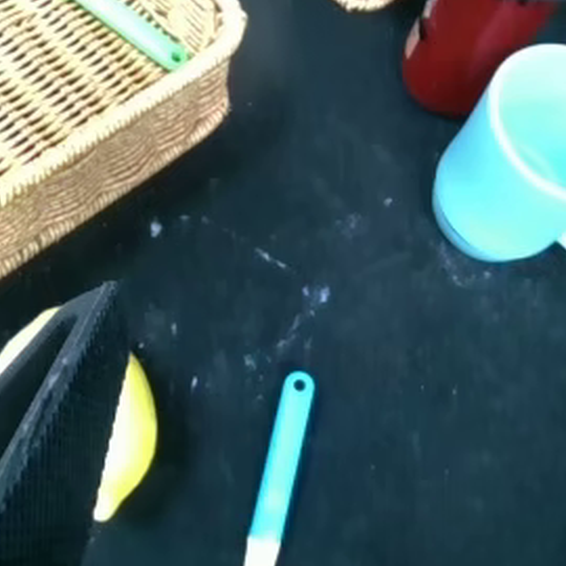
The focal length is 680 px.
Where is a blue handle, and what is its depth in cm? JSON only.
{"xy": [296, 397], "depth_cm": 31.5}
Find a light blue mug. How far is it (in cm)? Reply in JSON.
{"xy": [552, 151], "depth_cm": 34.7}
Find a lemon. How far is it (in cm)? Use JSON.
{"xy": [133, 443], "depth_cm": 26.6}
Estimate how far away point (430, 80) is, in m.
0.373
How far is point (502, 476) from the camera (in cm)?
34.3
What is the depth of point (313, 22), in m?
0.396
